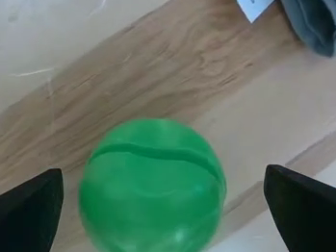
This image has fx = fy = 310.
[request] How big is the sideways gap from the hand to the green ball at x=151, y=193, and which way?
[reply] Roughly 0.5 cm left.
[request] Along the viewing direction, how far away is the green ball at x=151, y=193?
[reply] It's about 8.8 cm away.
